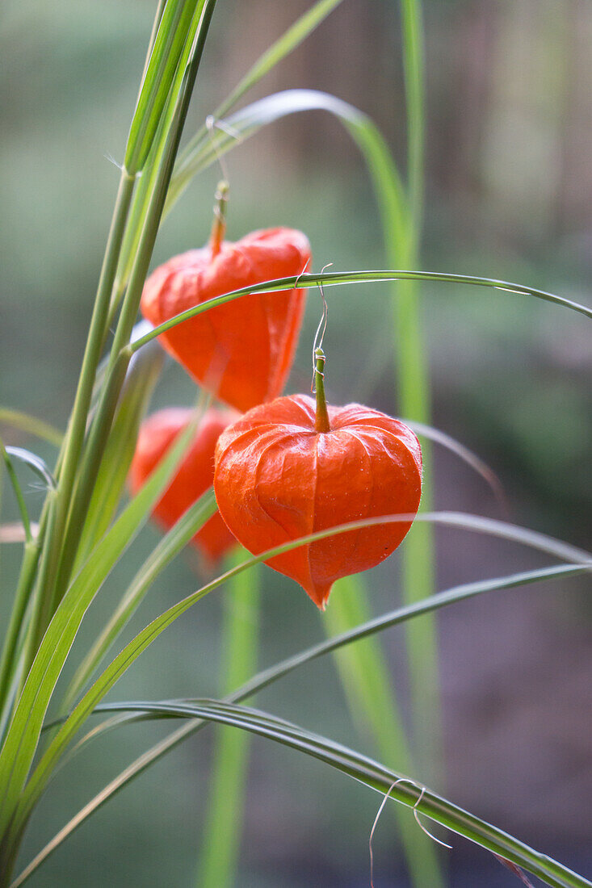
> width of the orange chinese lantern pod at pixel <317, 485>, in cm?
4.9
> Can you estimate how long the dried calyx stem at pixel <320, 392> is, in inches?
0.8
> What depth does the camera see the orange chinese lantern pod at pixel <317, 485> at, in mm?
276
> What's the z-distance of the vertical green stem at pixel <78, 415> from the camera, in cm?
30.7
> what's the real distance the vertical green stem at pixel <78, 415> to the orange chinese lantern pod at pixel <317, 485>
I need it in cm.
7.1
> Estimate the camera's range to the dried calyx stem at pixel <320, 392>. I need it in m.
0.289
